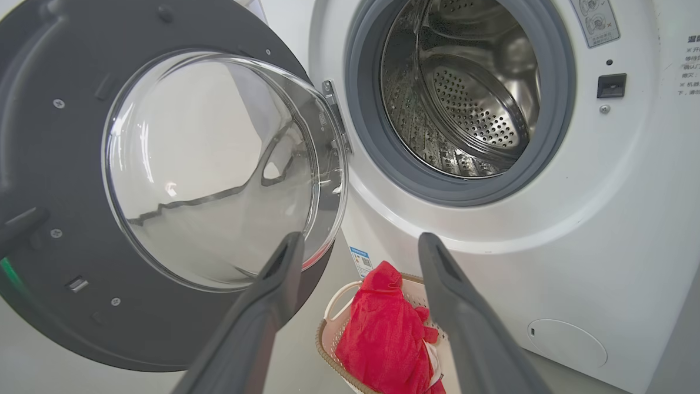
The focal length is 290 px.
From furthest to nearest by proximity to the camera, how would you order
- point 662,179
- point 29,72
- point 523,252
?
point 523,252
point 662,179
point 29,72

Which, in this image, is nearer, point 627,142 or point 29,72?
point 29,72

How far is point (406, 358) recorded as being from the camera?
1.484 ft

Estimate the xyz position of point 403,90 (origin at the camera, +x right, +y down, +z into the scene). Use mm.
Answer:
(121, -243, 658)

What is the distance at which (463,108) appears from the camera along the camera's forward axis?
0.682 metres

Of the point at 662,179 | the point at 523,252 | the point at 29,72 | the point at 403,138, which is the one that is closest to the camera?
the point at 29,72

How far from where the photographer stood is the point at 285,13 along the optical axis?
0.463 metres

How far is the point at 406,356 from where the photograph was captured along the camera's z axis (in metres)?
0.454

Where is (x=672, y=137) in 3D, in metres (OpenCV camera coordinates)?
(0.276, -0.051, 0.233)

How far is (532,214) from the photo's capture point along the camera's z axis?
0.375 metres

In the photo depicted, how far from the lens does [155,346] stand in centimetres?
24.9

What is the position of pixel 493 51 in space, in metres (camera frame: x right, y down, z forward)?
(0.294, -0.299, 0.583)

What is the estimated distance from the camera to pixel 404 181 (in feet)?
1.626

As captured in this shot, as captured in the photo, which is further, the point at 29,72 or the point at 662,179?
the point at 662,179

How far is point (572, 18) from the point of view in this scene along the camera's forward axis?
25.4cm

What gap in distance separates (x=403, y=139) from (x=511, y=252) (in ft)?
0.888

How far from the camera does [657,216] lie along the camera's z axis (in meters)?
0.268

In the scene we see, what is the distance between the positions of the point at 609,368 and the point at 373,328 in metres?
0.338

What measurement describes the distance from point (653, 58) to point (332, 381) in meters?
0.654

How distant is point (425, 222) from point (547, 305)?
21.3 cm

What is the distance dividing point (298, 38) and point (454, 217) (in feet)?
1.276

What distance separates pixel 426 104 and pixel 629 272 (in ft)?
1.697

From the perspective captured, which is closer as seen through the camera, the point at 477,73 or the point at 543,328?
the point at 543,328
